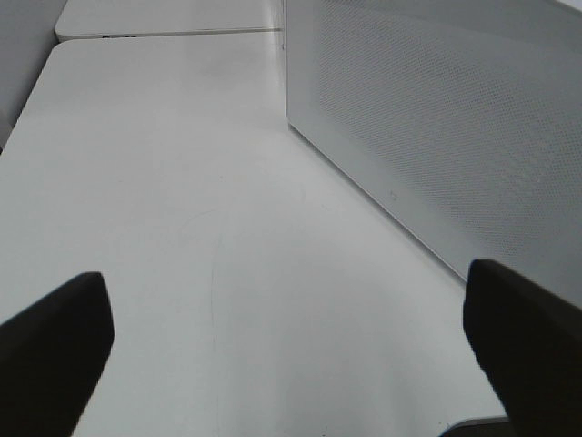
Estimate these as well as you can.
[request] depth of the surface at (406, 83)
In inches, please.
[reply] 13.6 inches
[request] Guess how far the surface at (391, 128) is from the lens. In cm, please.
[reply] 38.5 centimetres
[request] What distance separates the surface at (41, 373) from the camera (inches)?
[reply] 3.6 inches
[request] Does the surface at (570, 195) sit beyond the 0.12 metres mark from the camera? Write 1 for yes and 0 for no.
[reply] 1
